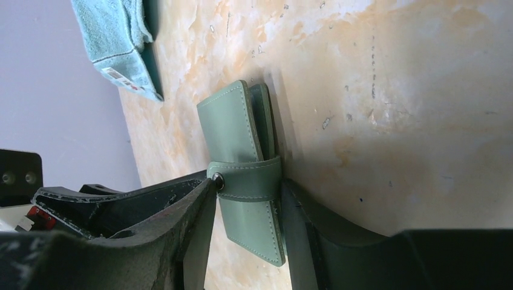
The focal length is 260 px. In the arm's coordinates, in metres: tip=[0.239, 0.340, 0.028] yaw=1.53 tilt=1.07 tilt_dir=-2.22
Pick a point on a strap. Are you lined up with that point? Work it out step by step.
Strap: at (251, 177)
Spot straight below the gripper: (249, 182)
Error right in the image ≈ 0.006 m
Error up in the image ≈ 0.006 m
Image right, in the arm's axes = (cos(yaw), sin(yaw)) = (cos(1.53), sin(1.53)) = (0.041, 0.999)
Image up, in the arm's axes = (-sin(yaw), cos(yaw)) = (-0.999, 0.041)
Move = error right · image right + error up · image up = 0.006 · (0.041, 0.999) + 0.006 · (-0.999, 0.041) = (-0.006, 0.006) m
Target = tip + move = (0.239, 0.340) + (-0.006, 0.006) = (0.233, 0.346) m
Length of the move = √((-0.006)² + 0.006²) = 0.008 m
Lined up (within 0.02 m)? 0.008 < 0.02, so yes
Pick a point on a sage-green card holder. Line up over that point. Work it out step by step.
Sage-green card holder: at (234, 111)
Spot straight below the gripper: (249, 182)
Error right in the image ≈ -0.019 m
Error up in the image ≈ 0.038 m
Image right, in the arm's axes = (cos(yaw), sin(yaw)) = (cos(1.53), sin(1.53)) = (0.041, 0.999)
Image up, in the arm's axes = (-sin(yaw), cos(yaw)) = (-0.999, 0.041)
Move = error right · image right + error up · image up = -0.019 · (0.041, 0.999) + 0.038 · (-0.999, 0.041) = (-0.039, -0.017) m
Target = tip + move = (0.239, 0.340) + (-0.039, -0.017) = (0.200, 0.323) m
Length of the move = √((-0.039)² + (-0.017)²) = 0.043 m
Lined up before the move (within 0.02 m)? 0.043 ≥ 0.02, so no
